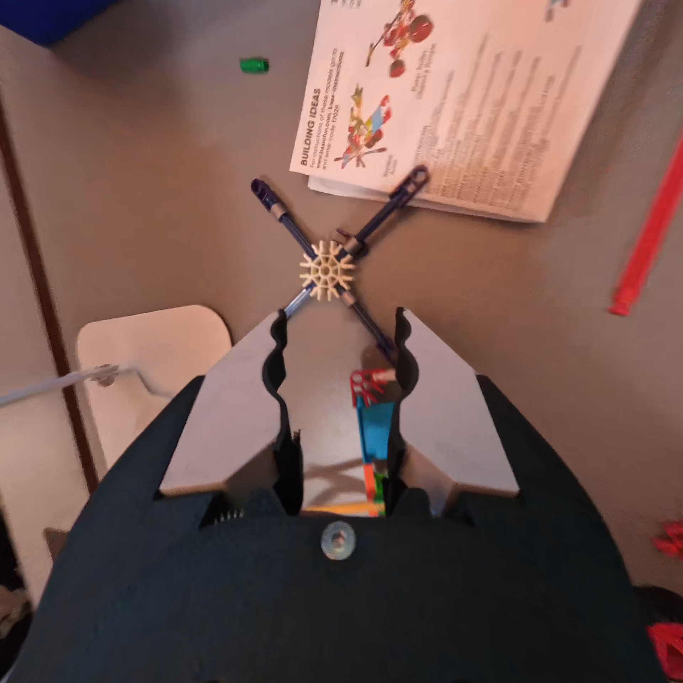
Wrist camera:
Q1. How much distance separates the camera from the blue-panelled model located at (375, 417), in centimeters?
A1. 18.9 cm

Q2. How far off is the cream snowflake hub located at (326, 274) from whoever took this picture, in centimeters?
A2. 19.0 cm

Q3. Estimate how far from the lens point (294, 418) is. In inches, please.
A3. 8.8 in

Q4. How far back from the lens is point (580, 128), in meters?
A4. 0.133 m

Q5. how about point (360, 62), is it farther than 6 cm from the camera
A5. yes

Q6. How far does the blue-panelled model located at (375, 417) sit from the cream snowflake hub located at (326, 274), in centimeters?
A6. 10.0 cm

